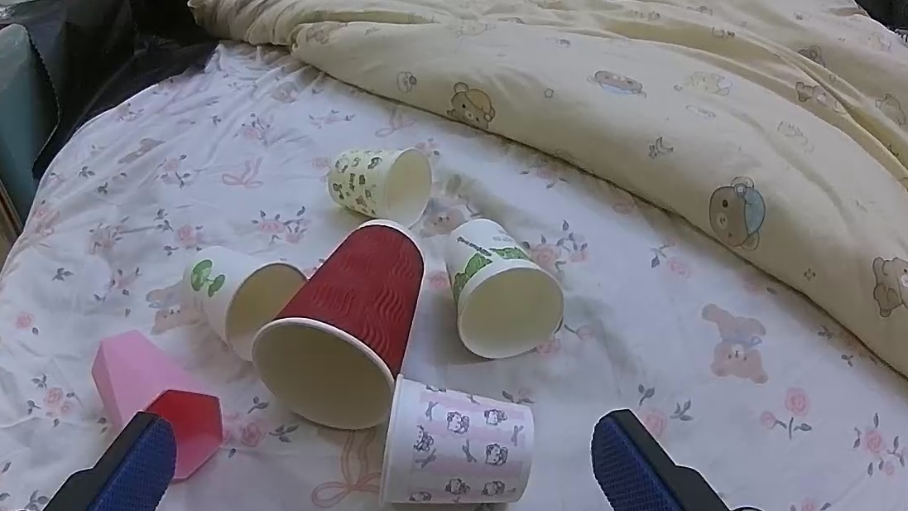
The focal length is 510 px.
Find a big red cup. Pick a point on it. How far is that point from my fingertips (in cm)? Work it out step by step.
Where the fingertips would meet: pixel (388, 412), depth: about 12.9 cm
Big red cup: pixel (328, 357), depth: about 27.1 cm
Ahead = object depth - fingertip depth = 27.1 - 12.9 = 14.2 cm
Right of the fingertips: about -3.1 cm
Down from the fingertips: about 1.0 cm
Total distance = sqrt(ahead^2 + right^2 + down^2) = sqrt(14.2^2 + (-3.1)^2 + 1.0^2) = 14.6 cm
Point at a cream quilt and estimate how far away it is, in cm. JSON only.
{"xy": [723, 84], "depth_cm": 43.5}
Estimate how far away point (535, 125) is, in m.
0.451
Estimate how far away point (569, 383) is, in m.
0.304
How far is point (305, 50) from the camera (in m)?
0.693
